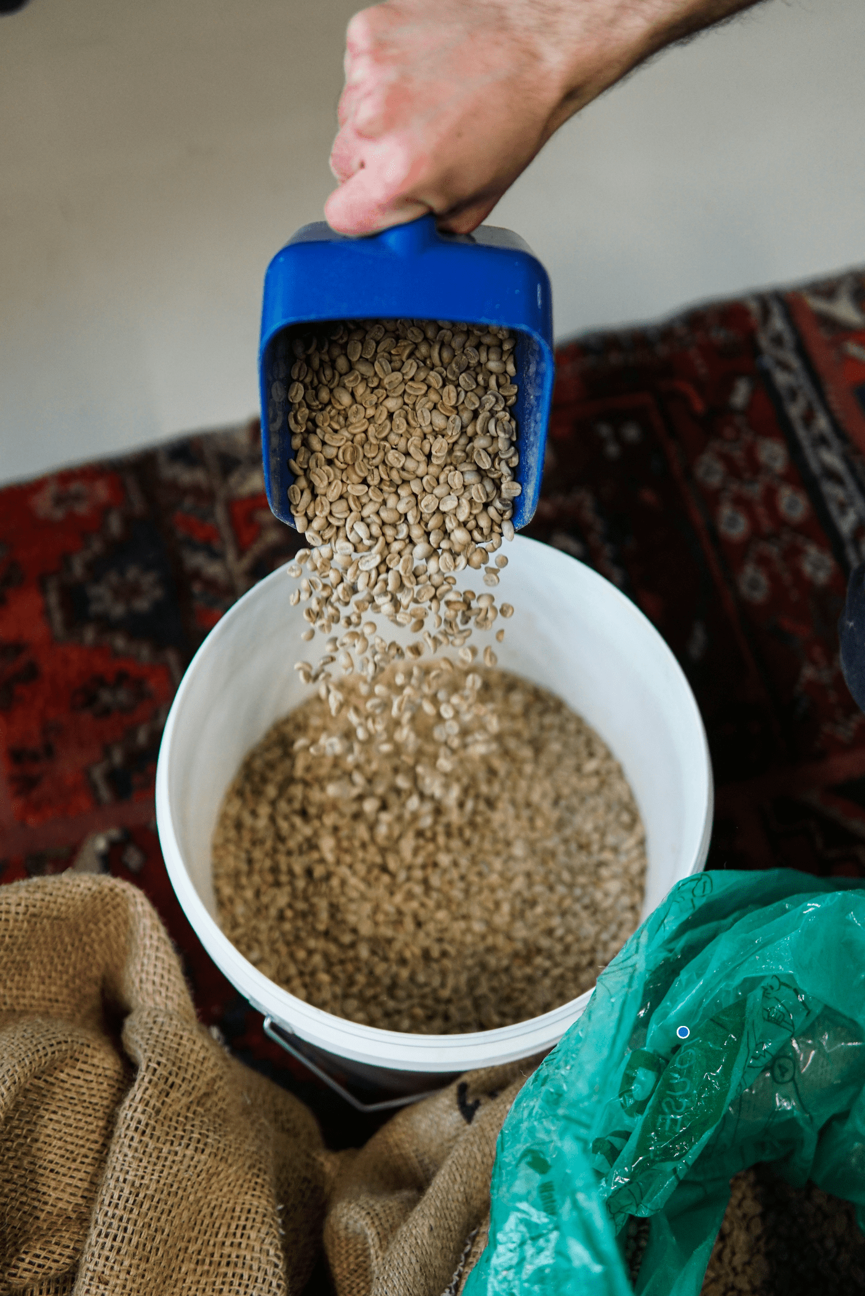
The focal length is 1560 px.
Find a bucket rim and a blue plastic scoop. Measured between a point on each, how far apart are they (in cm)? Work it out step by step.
Bucket rim: at (350, 1031), depth ≈ 70.2 cm
Blue plastic scoop: at (411, 293), depth ≈ 64.8 cm
Difference across the image ≈ 32.0 cm
Depth difference = 70.2 − 64.8 = 5.4 cm
Straight-line distance = √(difference across the image² + depth difference²) = √(32.0² + 5.4²) = 32.5 cm
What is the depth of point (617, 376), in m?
1.04
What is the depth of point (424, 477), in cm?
72.7
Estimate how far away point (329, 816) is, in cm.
85.7
